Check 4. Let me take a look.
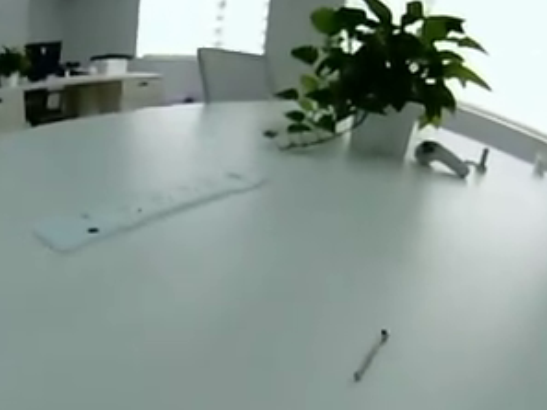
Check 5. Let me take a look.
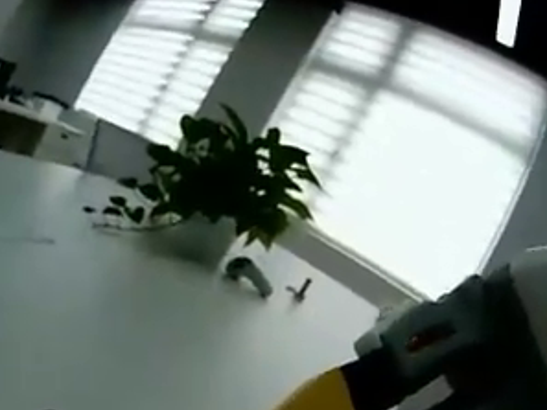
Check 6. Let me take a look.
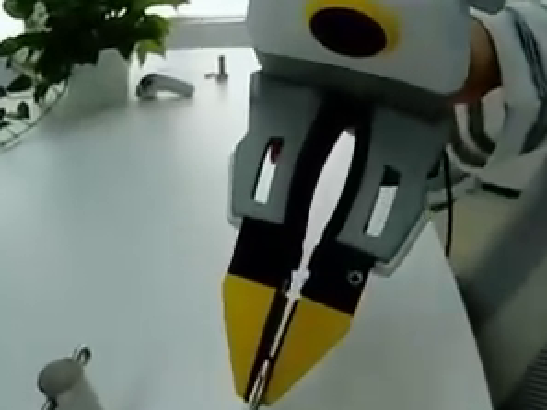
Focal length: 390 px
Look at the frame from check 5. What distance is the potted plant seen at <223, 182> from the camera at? 89 cm
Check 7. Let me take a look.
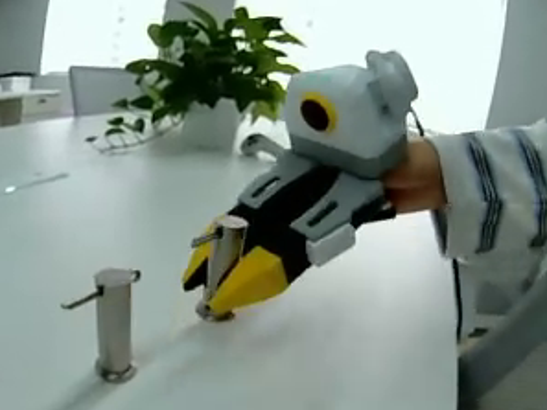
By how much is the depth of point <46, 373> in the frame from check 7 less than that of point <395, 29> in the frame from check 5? 259 cm
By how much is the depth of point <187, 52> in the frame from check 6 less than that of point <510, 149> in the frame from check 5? 69 cm
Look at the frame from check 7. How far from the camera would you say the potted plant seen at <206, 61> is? 84 cm
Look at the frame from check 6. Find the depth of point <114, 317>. 24 cm
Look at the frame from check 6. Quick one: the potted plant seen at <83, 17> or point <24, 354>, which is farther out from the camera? The potted plant seen at <83, 17>
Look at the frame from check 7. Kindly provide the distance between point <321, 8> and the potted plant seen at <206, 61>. 197 cm
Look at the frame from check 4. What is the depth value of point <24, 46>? 280 cm
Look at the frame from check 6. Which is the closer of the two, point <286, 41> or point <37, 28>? Point <286, 41>
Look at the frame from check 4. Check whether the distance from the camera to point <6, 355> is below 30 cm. Yep
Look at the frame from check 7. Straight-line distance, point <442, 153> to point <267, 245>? 15 cm
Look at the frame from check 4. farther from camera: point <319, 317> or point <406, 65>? Point <406, 65>
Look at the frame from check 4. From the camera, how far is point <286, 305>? 26 cm
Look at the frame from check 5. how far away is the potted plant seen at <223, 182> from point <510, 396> 80 cm
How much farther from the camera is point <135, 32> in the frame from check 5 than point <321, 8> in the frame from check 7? 145 cm
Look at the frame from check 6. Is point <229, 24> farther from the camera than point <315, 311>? Yep
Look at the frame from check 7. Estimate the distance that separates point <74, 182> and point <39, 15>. 445 cm
